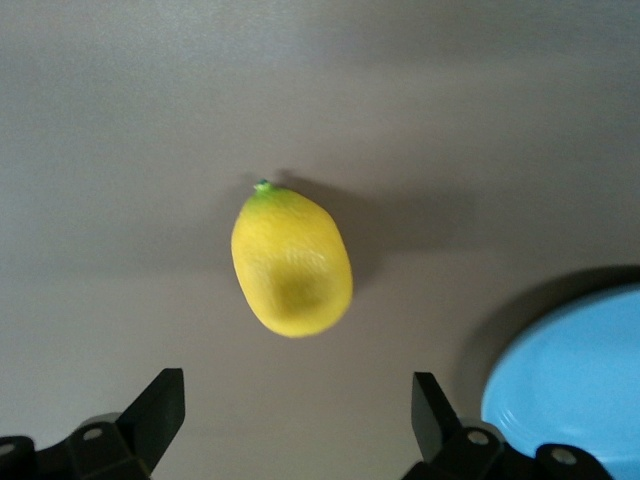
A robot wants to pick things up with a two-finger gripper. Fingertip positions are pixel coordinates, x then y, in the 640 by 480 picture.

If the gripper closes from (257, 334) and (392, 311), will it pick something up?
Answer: No

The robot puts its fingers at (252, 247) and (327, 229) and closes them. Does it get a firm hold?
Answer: No

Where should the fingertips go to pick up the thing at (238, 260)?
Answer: [[234, 272], [364, 236]]

